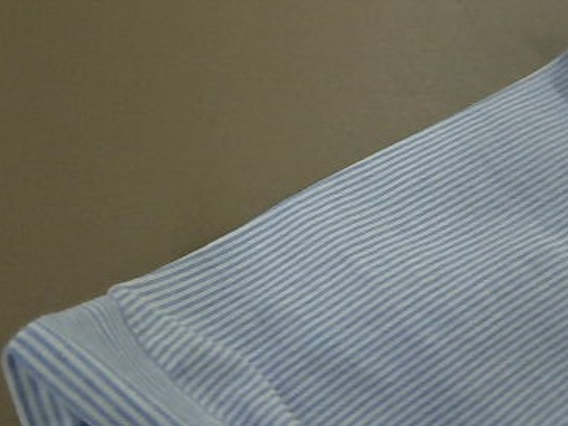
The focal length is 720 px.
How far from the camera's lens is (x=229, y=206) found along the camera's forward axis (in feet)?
0.80

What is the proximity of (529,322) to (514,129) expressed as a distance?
7.8 cm

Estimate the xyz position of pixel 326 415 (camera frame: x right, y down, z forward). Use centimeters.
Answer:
(1.2, 5.8, 21.4)

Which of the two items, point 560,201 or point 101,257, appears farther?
point 560,201

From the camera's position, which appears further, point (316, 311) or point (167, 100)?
point (167, 100)

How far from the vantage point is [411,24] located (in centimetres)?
29.7

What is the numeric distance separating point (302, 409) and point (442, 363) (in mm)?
46

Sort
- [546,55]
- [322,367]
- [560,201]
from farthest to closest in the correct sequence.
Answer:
[546,55] > [560,201] > [322,367]

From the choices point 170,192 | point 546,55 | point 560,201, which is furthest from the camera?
point 546,55

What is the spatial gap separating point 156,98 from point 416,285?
11.2 centimetres

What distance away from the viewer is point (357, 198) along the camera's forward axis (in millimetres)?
250

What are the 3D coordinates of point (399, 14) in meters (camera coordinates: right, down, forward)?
(0.048, -0.083, 0.299)

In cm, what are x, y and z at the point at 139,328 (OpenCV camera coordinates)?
(-4.1, 3.3, 20.6)

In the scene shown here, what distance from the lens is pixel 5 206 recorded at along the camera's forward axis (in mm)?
230

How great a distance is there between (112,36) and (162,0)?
0.089 ft

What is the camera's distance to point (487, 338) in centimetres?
23.2

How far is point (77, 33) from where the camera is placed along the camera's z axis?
26.7 cm

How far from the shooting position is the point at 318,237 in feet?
0.79

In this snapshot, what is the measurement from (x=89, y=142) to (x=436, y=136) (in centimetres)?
12.6

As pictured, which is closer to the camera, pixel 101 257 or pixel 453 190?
pixel 101 257

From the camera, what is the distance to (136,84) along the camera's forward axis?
261mm

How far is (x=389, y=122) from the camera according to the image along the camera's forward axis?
0.27 m

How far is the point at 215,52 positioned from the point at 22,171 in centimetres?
8.5
